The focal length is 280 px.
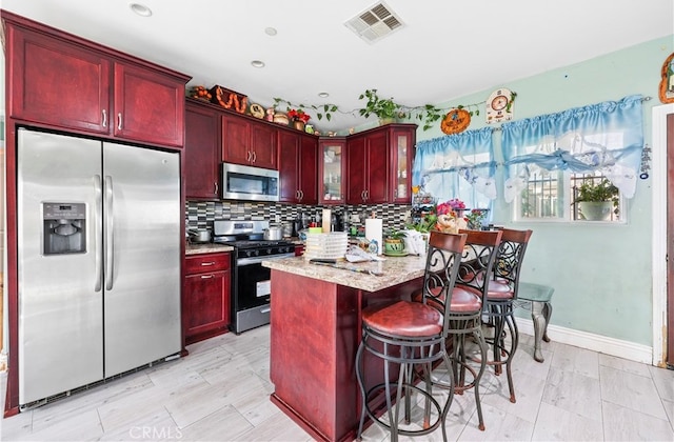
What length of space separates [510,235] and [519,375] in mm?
1120

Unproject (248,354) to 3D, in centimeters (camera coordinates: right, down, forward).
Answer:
(-80, 119, 254)

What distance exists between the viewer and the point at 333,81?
3.09 m

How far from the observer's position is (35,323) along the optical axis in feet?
5.79

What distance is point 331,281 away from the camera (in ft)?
4.53

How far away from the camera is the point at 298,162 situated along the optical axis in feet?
13.3

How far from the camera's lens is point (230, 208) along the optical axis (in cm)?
369

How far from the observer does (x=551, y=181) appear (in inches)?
113

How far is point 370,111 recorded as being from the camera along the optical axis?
144 inches

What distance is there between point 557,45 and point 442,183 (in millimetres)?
1599

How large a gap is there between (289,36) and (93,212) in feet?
6.39

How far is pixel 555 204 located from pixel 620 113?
90cm

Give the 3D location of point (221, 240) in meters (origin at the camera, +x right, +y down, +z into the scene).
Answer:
(-1.41, 0.24, 3.47)

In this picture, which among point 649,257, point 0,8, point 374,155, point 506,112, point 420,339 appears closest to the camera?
point 420,339

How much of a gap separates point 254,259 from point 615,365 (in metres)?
3.34

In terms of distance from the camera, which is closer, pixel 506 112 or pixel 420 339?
pixel 420 339

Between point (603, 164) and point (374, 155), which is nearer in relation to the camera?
point (603, 164)

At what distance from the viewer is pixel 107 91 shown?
2.06m

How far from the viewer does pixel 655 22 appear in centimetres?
213

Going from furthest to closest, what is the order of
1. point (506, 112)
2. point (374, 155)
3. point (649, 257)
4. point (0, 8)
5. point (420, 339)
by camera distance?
1. point (374, 155)
2. point (506, 112)
3. point (649, 257)
4. point (0, 8)
5. point (420, 339)

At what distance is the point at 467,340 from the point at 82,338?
3.09 metres

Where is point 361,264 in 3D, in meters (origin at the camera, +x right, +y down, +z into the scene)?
(0.14, 0.25, 1.63)

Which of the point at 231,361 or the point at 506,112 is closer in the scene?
the point at 231,361
